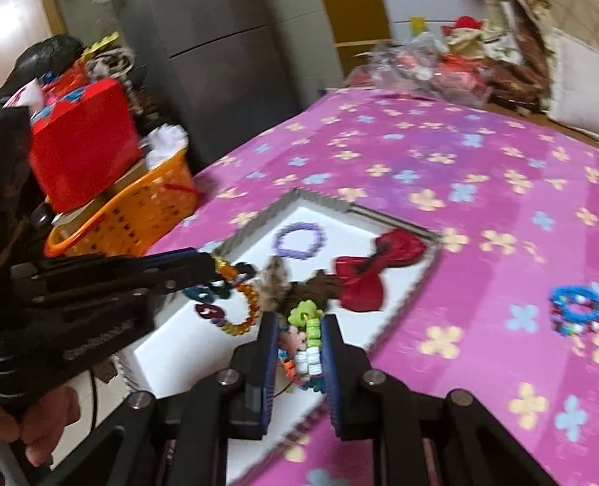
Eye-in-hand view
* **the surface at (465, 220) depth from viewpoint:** 0.32 m
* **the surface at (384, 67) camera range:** 0.72 m
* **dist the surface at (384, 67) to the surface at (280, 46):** 1.04 m
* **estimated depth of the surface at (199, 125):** 1.11 m
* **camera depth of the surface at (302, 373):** 0.12 m
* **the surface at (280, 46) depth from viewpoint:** 1.43 m
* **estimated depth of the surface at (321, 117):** 0.67 m
